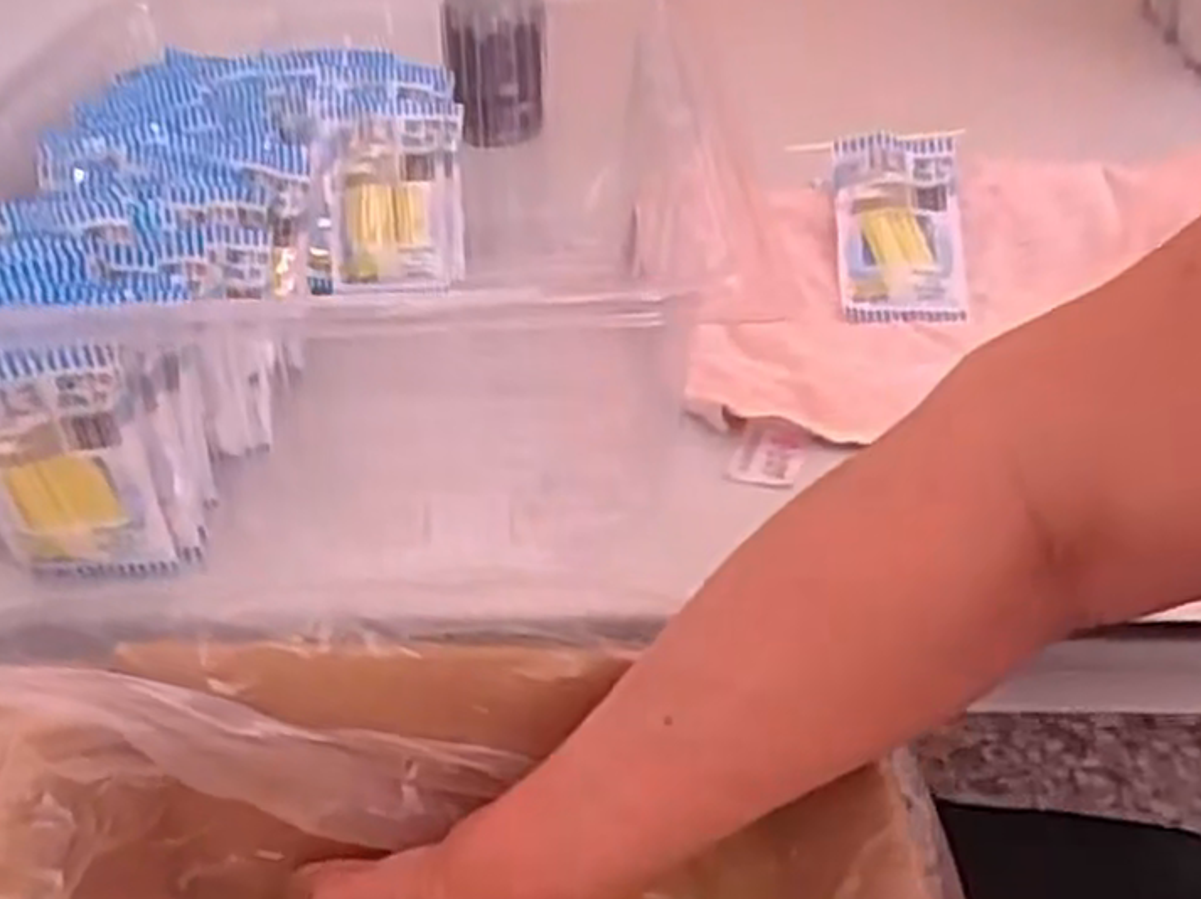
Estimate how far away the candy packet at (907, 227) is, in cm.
62.4
